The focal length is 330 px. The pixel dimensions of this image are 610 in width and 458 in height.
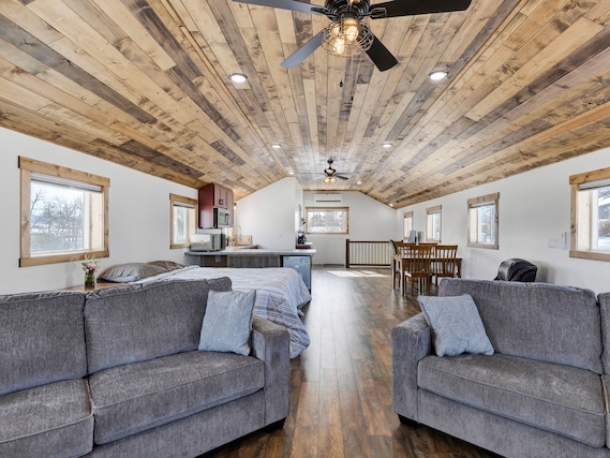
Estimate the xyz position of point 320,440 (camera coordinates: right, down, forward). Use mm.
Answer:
(88, 1208, 1860)

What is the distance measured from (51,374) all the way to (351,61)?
2.78 metres

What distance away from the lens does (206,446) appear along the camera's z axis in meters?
1.70

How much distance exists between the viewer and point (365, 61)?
2554mm

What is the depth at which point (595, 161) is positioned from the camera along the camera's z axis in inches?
122

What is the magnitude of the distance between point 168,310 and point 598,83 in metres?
3.36

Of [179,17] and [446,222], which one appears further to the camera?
[446,222]

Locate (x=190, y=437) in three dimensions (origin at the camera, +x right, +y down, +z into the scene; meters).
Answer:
(-0.58, 1.05, 1.66)

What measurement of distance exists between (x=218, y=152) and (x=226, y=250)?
6.51ft

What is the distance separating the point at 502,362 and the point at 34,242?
12.1 ft

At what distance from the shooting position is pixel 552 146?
3.33 m

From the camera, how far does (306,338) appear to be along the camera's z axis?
3.16 m

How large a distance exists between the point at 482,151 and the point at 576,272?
173 cm

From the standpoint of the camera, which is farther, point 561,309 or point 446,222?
point 446,222

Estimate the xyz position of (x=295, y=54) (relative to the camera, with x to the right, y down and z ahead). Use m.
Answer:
(-0.06, -1.06, 1.97)

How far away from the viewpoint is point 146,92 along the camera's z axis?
2677 millimetres

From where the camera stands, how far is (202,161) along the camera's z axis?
4.62m

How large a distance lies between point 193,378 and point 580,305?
2.21 metres

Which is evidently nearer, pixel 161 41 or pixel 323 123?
pixel 161 41

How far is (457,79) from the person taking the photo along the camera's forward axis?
2.77 m

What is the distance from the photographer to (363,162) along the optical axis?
6193mm

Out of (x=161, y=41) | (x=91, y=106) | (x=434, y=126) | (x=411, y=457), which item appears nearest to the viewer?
(x=411, y=457)

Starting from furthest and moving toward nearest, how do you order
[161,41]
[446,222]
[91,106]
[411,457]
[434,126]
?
1. [446,222]
2. [434,126]
3. [91,106]
4. [161,41]
5. [411,457]
